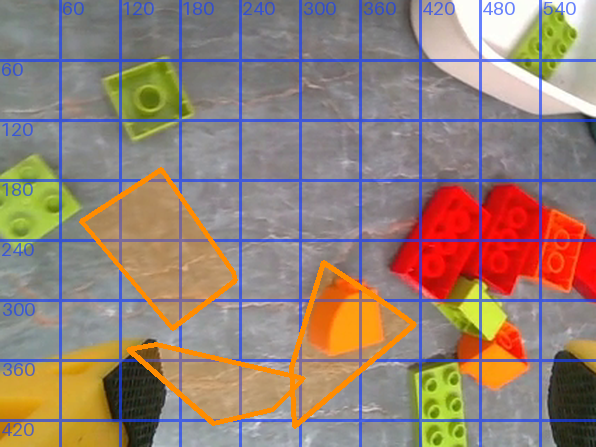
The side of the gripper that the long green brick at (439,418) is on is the right.
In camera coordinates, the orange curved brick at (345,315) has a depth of 29 cm.
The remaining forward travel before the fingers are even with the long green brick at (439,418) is 16 cm.
